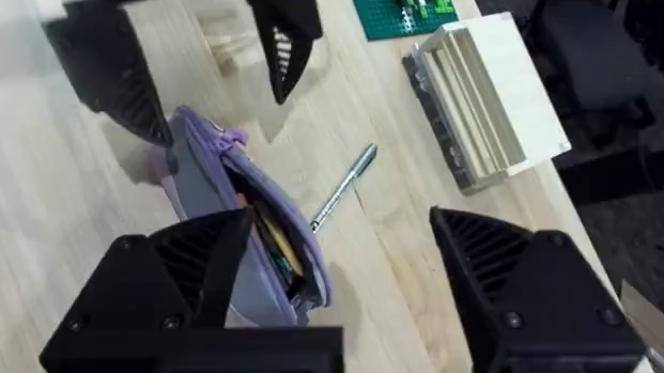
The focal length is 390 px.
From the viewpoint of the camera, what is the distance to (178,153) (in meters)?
0.339

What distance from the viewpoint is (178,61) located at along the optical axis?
1.339ft

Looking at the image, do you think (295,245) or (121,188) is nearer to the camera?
(295,245)

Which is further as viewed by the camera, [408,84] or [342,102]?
[408,84]

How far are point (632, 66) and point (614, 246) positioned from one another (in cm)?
86.5

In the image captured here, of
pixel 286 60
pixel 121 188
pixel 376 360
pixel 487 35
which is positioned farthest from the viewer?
pixel 487 35

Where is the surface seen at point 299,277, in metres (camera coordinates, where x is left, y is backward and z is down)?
(0.028, -0.346, 0.080)

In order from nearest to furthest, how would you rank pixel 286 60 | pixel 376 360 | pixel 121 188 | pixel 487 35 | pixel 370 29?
pixel 286 60, pixel 121 188, pixel 376 360, pixel 487 35, pixel 370 29

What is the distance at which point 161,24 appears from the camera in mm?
411

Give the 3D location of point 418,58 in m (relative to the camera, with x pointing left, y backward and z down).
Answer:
(-0.107, -0.480, -0.159)

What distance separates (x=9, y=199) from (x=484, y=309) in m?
0.382

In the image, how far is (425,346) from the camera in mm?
436

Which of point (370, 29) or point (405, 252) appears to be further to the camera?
point (370, 29)

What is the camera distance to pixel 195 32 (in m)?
0.422

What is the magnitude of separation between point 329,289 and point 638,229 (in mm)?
2228

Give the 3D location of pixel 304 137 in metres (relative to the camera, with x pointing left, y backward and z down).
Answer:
(0.031, -0.440, -0.056)

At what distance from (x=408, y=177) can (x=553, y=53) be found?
1178 mm

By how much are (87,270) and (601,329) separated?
370mm

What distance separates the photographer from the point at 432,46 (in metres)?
0.460

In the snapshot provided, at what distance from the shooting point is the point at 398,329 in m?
0.430

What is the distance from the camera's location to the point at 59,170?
1.150 ft

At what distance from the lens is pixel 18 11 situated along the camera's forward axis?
367mm

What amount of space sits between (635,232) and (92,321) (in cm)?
239.6
